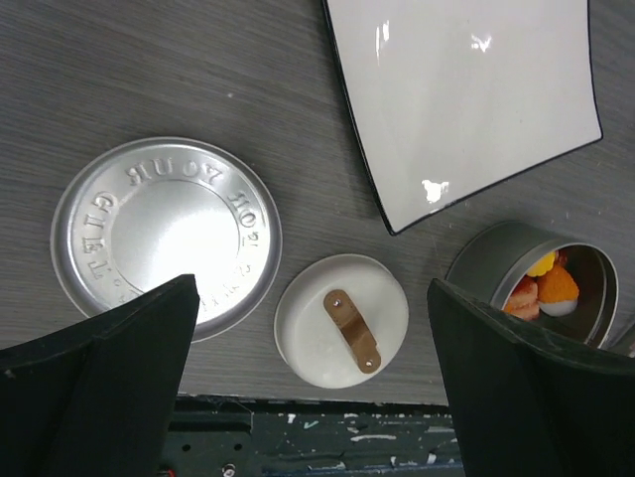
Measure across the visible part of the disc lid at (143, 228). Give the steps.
Physical size ≈ 14.3 cm
Endpoints: (56, 208), (280, 261)
Apparent size = sqrt((280 - 56)^2 + (261 - 208)^2) = 230 px
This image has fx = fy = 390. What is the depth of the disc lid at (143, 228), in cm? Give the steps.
Depth = focal length * physical size / apparent size = 390 * 14.3 / 230 = 24.2 cm
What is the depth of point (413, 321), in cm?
34.6
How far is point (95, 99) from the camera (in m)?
0.221
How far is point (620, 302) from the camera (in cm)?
44.2
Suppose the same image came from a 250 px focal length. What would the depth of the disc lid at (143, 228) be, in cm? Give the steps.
Depth = focal length * physical size / apparent size = 250 * 14.3 / 230 = 15.5 cm
